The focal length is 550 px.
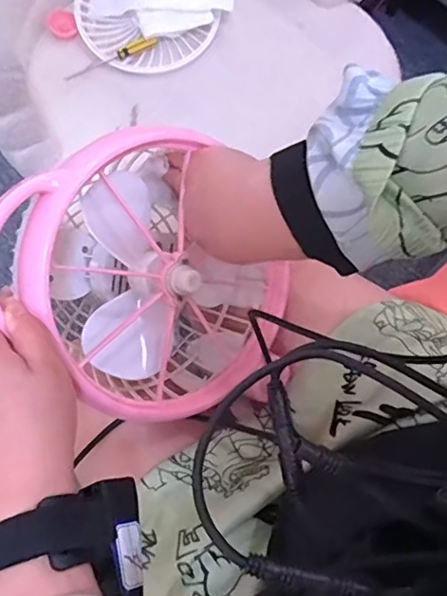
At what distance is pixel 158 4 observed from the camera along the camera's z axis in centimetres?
70.2

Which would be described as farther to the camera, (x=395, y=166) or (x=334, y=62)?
(x=334, y=62)

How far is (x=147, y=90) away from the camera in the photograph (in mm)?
697

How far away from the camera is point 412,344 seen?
1.438 feet

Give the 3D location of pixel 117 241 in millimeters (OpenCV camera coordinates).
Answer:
(-78, -42, 401)

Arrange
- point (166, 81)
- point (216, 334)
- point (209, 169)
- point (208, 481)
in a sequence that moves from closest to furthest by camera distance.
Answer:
point (209, 169) → point (208, 481) → point (216, 334) → point (166, 81)

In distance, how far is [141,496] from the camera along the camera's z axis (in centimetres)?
41.6

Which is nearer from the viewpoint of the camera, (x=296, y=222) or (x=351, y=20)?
(x=296, y=222)

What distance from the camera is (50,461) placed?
11.40 inches

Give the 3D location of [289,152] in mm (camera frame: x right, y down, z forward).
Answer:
(37, -81, 307)

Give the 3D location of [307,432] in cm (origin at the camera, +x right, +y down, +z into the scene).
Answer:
(6.4, 10.4, 42.0)

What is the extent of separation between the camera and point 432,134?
24.9 cm

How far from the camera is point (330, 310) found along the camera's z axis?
1.522 ft

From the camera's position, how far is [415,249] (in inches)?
11.22

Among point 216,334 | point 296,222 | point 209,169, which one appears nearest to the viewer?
point 296,222

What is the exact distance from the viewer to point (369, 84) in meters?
0.29

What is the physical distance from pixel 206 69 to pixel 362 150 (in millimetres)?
507

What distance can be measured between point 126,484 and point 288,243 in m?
0.18

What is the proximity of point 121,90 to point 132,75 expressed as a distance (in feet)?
0.08

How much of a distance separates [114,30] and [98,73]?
0.201 feet

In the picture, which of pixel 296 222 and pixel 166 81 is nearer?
pixel 296 222

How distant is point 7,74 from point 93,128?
168 millimetres

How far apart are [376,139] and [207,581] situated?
32.0 cm
